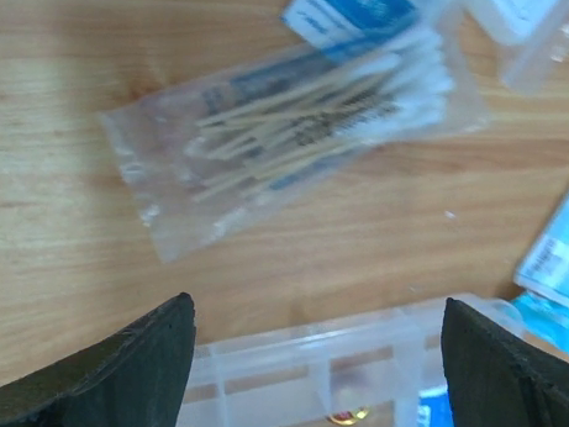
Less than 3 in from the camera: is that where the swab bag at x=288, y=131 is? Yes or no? no
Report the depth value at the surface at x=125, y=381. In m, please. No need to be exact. Estimated at 0.10 m.
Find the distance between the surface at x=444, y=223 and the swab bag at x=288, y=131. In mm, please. 94 mm or so.
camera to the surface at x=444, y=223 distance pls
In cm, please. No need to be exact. Looks like 25 cm.
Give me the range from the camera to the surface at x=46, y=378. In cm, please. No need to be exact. Roughly 9 cm.
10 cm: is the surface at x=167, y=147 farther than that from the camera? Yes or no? yes
